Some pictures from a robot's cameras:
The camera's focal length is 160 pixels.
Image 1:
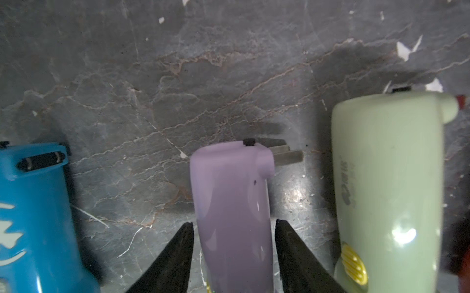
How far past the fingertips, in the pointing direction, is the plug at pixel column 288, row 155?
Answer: 19 mm
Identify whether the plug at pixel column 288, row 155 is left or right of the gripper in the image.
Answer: Right
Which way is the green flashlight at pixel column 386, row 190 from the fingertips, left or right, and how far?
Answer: 58 mm right
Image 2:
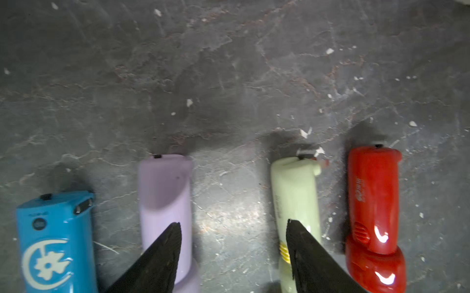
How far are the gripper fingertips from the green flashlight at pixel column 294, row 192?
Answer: 59 mm
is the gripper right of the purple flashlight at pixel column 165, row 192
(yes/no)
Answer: Yes
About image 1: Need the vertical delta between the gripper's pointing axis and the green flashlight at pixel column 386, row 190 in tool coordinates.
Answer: 44 mm up
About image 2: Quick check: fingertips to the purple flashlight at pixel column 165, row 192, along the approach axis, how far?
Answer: 28 mm
